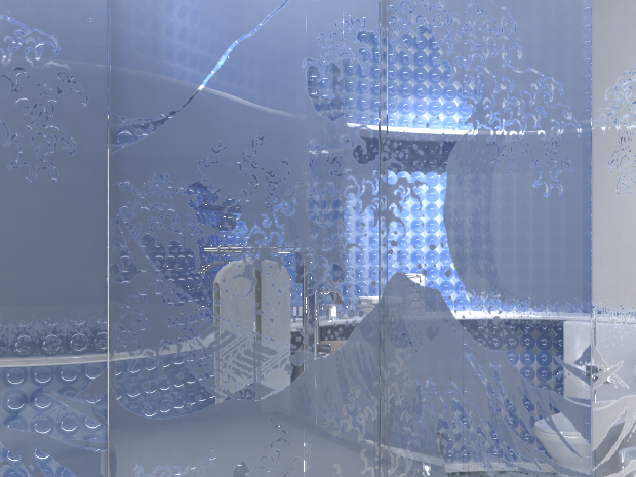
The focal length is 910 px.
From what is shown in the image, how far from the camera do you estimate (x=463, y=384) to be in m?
3.69

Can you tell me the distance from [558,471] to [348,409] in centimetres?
106

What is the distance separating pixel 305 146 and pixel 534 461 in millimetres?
1667

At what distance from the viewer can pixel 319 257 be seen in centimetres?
344

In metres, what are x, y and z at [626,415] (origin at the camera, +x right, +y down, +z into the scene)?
(1.27, 0.73, 3.76)

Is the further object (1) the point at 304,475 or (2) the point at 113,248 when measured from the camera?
(1) the point at 304,475

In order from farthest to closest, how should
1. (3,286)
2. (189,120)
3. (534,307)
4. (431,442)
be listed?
(534,307) > (431,442) > (189,120) > (3,286)

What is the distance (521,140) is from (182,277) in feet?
5.17

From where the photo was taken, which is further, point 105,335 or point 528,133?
point 528,133

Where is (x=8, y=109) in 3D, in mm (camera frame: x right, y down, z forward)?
(-1012, -423, 2966)

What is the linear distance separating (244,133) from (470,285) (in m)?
1.13

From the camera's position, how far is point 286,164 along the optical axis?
133 inches

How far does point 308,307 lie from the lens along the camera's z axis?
11.2ft

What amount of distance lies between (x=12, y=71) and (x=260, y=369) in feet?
4.41

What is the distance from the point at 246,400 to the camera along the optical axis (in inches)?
130

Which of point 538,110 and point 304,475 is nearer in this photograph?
point 304,475

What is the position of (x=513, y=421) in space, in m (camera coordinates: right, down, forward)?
(0.82, 0.76, 3.80)

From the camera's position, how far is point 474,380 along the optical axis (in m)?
3.72

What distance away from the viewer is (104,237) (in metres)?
3.10

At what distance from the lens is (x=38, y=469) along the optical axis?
3.00m

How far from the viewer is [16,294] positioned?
9.75 ft

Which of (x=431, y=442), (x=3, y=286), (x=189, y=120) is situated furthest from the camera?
(x=431, y=442)

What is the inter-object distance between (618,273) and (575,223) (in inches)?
11.5
